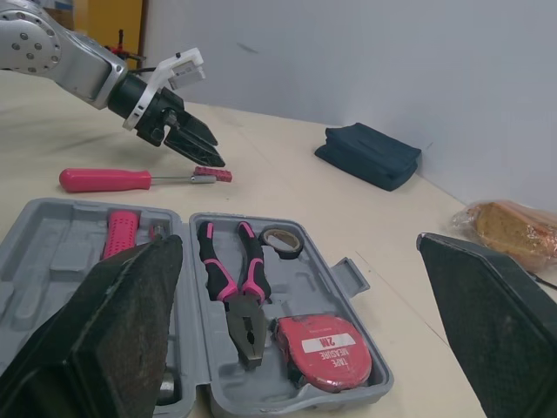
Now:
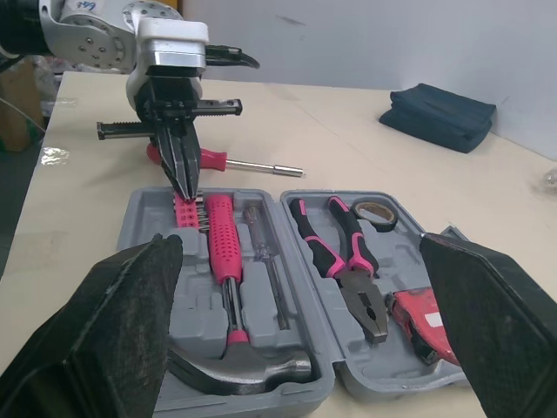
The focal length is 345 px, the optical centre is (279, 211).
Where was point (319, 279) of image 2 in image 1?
[208, 302]
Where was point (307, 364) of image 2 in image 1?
[170, 386]
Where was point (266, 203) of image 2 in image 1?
[173, 223]
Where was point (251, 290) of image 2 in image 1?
hidden
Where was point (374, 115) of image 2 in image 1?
[311, 148]
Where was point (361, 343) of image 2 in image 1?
[235, 366]
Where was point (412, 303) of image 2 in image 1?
[292, 329]
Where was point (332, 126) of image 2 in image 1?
[267, 154]
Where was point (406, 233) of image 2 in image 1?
[307, 262]
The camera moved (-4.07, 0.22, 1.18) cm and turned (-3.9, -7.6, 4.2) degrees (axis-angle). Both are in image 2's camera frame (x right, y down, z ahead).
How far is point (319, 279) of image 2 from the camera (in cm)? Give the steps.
In image 1: (208, 302)
Lens distortion: small
Corrected for the turn = (208, 302) rotated by (3.9, 7.6, -4.2) degrees = (261, 279)
Shift in x = 261 - 319 = -58 px
Pixels from centre = 261 - 279 = -18 px
Depth = (focal length · move right - pixels from centre · move ahead) / shift = (345 · (-4.07) - (-18) · 1.18) / (-58) = (-1404.15 - (-21.24)) / (-58) = -1382.91 / (-58) = 23.8 cm
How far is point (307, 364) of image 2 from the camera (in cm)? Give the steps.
In image 1: (170, 386)
Lens distortion: small
Corrected for the turn = (170, 386) rotated by (3.9, 7.6, -4.2) degrees = (232, 358)
Shift in x = 232 - 307 = -75 px
Pixels from centre = 232 - 279 = -47 px
Depth = (focal length · move right - pixels from centre · move ahead) / shift = (345 · (-4.07) - (-47) · 1.18) / (-75) = (-1404.15 - (-55.46)) / (-75) = -1348.69 / (-75) = 18.0 cm
